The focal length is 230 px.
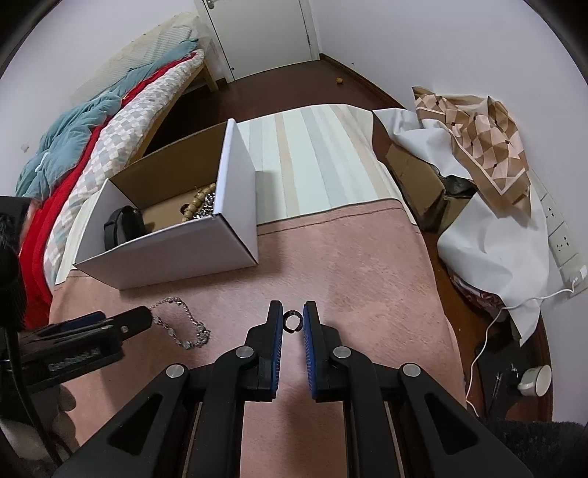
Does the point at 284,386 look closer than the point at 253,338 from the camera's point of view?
No

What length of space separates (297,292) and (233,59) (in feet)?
7.61

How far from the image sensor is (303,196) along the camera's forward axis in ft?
0.69

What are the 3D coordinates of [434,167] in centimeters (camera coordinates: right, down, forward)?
(38.2, -22.2, 49.2)

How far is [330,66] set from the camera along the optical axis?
58.48 inches

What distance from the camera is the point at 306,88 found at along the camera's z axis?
4.238 feet

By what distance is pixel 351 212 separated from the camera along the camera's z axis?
0.628 ft

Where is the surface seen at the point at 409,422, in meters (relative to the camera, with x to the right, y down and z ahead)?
(0.033, 0.049, 0.044)

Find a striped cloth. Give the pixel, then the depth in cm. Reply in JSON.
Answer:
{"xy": [323, 157], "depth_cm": 23.2}

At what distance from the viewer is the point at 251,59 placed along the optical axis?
1551 millimetres

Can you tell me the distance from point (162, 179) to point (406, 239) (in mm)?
262

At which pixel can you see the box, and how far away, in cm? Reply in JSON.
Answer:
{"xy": [183, 257], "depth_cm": 15.8}

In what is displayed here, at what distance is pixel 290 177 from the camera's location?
227 millimetres

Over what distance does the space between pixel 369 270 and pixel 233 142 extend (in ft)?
0.49

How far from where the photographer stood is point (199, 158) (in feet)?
0.70

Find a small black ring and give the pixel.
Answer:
(293,321)

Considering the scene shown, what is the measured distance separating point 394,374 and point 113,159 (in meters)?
0.70

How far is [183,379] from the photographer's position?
58 mm

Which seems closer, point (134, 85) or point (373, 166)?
point (373, 166)

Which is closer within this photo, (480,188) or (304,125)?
(304,125)

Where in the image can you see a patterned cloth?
(474, 135)
